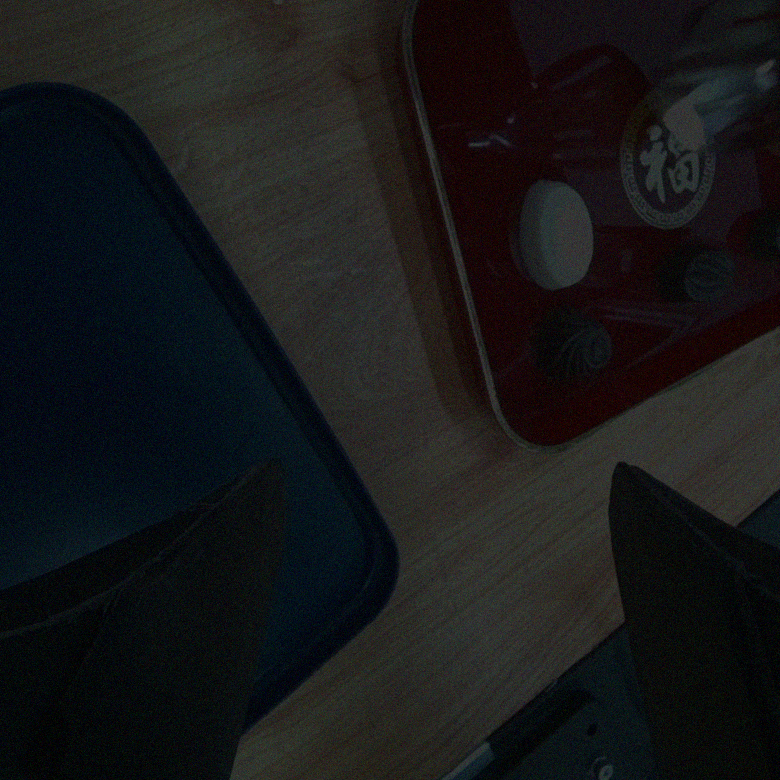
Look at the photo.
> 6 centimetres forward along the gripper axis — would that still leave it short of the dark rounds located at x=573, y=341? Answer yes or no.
yes
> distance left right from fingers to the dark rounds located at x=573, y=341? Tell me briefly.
4.5 centimetres right, approximately.
